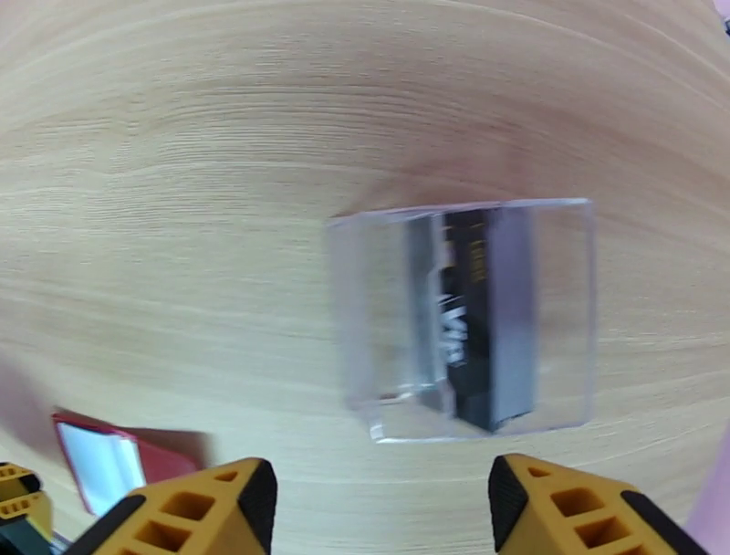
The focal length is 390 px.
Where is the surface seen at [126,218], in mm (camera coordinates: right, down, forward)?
(-159, -43, 200)

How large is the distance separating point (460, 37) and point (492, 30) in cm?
2.4

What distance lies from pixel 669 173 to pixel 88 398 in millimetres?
456

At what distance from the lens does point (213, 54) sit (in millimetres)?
190

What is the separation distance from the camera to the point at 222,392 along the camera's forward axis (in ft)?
0.69

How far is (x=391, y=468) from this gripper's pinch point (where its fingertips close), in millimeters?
144

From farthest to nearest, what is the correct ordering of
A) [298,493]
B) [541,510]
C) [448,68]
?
[298,493] > [448,68] > [541,510]

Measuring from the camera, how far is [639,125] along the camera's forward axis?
0.20 m

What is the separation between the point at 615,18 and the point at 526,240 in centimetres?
23.0

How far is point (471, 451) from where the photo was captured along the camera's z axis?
0.717 ft

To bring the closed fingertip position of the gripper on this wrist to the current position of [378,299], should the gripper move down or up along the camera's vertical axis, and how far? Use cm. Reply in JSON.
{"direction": "up", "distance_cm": 4.2}

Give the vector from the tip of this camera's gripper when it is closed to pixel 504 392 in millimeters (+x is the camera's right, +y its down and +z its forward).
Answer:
(50, -6, 59)

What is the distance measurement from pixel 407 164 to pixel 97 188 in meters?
0.20

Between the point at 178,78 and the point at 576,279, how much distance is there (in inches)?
10.95

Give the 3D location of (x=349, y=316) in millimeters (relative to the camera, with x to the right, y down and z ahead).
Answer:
(-15, 16, 208)

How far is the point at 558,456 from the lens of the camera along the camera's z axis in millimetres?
221

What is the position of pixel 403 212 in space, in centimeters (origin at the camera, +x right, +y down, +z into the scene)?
(1.4, -4.0, 20.3)

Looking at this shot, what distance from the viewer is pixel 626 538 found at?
0.05 meters

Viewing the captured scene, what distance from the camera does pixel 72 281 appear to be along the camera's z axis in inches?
7.98

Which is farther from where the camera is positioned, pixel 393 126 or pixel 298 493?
pixel 298 493

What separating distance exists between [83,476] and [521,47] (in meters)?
0.46

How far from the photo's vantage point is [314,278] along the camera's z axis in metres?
0.21

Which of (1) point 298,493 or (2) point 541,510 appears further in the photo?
(1) point 298,493

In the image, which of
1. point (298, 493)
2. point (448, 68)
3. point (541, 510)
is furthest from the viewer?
point (298, 493)

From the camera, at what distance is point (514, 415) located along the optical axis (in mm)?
149

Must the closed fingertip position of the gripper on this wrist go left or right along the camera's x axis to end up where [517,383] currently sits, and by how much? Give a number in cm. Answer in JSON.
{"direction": "right", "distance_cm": 5.6}

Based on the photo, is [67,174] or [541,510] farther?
[67,174]
